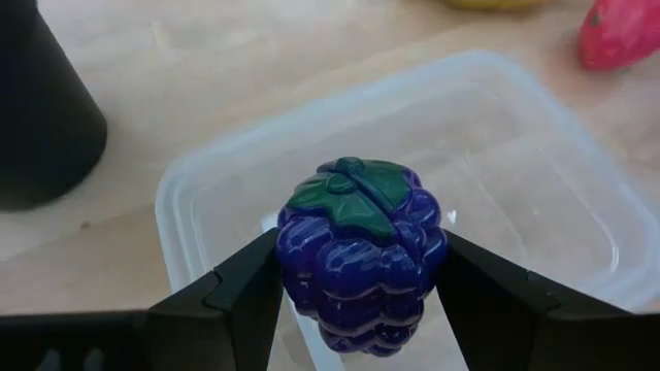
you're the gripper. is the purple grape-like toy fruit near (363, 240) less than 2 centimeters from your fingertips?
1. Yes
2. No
2
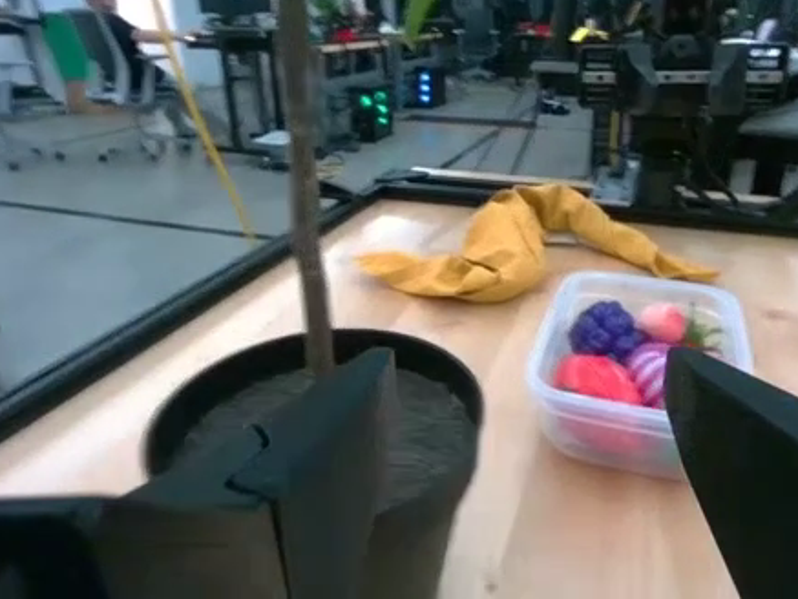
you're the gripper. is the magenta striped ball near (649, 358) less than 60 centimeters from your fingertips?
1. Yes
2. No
1
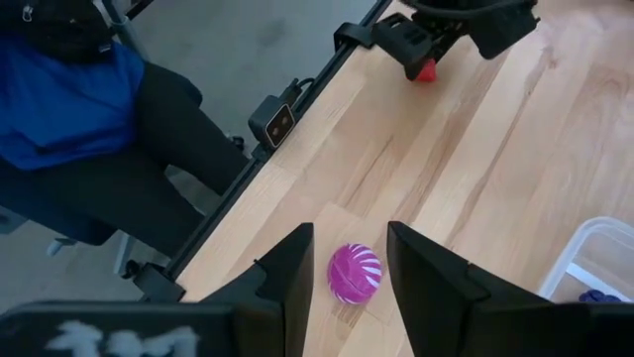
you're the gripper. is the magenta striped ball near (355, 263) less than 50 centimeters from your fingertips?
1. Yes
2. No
1
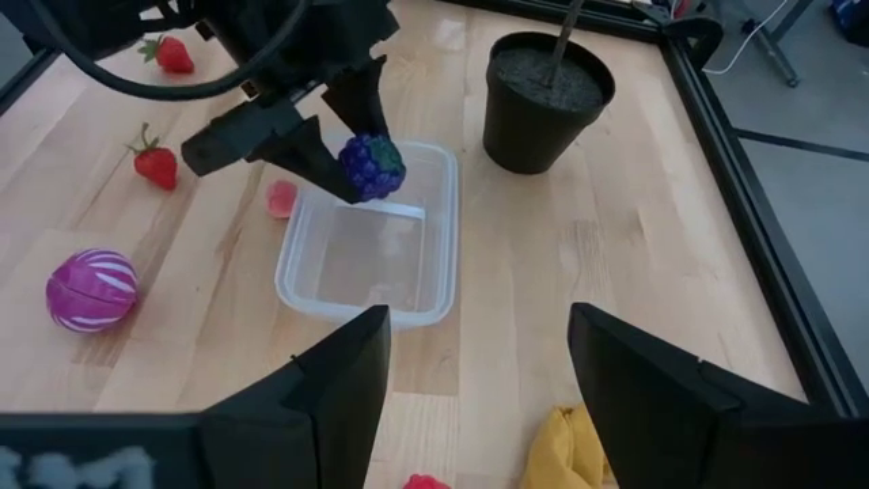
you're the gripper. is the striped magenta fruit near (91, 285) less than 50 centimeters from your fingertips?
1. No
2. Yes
2
